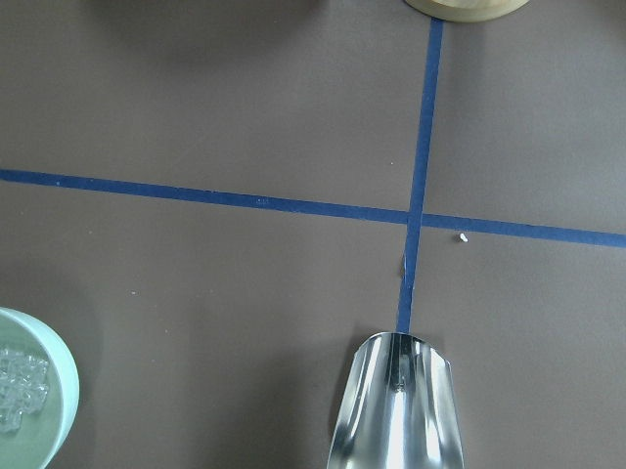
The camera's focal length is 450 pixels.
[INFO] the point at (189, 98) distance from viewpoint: 36.1 cm
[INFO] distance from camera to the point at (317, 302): 35.4 cm
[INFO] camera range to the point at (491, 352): 34.7 cm
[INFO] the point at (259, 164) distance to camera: 35.7 cm
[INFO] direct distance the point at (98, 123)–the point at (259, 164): 13.5 cm
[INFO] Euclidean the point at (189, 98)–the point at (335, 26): 12.8 cm
